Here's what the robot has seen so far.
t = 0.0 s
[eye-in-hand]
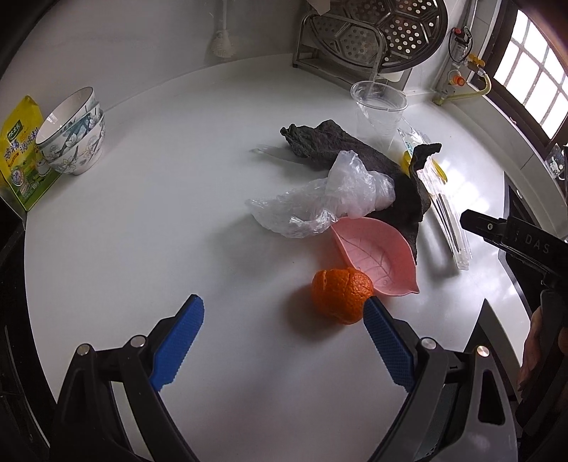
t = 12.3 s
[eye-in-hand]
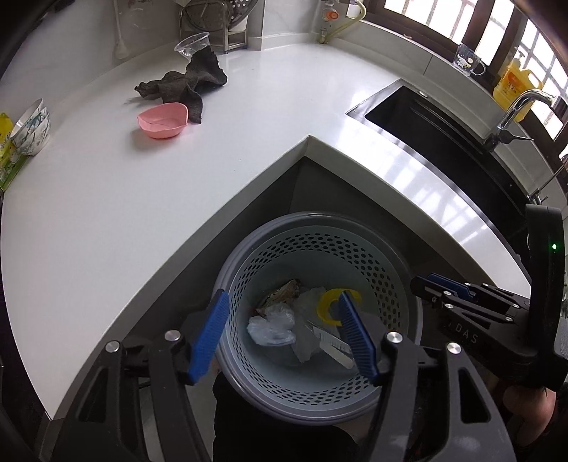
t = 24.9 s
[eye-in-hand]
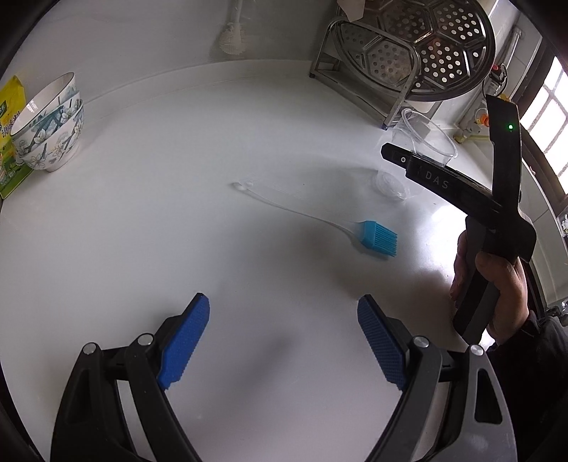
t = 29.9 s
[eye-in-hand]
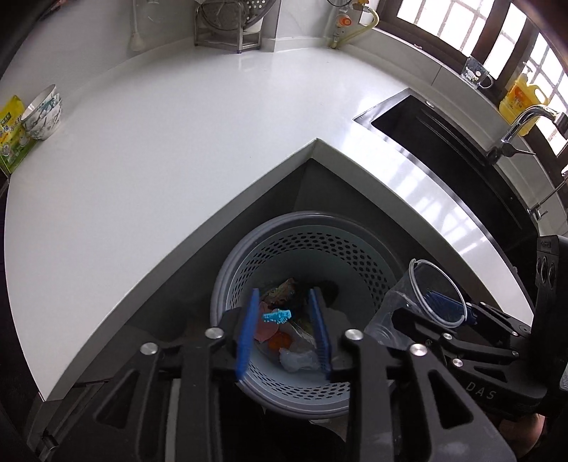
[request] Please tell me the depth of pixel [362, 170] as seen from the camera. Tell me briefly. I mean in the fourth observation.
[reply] Depth: 24.8 centimeters.
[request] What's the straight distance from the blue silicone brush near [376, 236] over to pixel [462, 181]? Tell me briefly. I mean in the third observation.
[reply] Looks like 9.3 centimeters.
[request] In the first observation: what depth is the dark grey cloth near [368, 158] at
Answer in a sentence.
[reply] It's about 23.2 centimeters away.
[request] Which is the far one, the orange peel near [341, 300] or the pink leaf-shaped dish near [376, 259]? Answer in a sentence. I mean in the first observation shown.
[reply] The pink leaf-shaped dish, it's more distant.
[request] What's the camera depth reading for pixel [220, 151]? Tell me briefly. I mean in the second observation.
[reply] Depth: 21.9 centimeters.
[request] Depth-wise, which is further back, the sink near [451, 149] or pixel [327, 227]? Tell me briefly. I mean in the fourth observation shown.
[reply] Probably the sink near [451, 149].
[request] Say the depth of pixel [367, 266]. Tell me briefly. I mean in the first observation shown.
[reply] About 18.6 centimeters from the camera.
